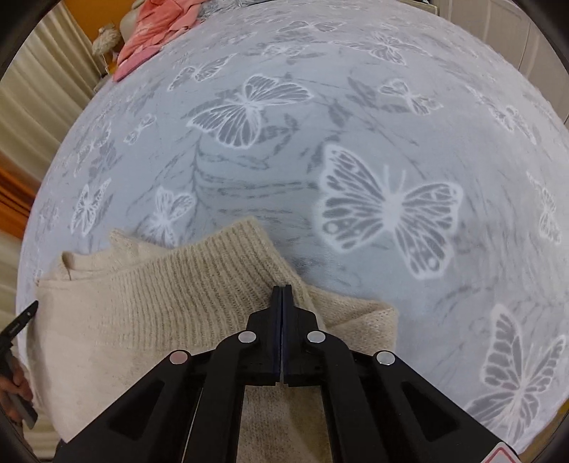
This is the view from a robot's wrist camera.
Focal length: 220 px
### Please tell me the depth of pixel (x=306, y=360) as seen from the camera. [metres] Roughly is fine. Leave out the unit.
0.07

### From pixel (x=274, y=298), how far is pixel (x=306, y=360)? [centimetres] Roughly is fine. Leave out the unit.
4

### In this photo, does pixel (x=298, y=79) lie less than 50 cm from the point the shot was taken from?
Yes

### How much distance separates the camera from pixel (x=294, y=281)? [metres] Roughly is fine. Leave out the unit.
0.12

